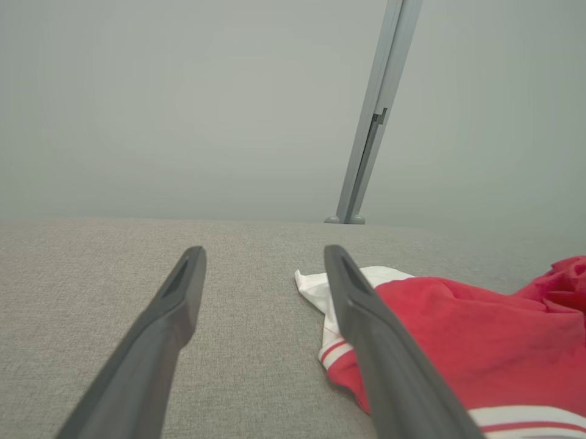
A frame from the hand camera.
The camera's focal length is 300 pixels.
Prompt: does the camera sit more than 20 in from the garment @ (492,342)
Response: no

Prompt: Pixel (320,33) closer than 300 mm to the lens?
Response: no

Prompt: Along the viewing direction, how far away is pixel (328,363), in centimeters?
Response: 20.8 cm

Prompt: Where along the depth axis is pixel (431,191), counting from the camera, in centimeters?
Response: 80.4 cm

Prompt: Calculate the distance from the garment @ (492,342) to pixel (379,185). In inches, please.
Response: 23.5 in

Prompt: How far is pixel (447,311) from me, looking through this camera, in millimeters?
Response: 211 mm

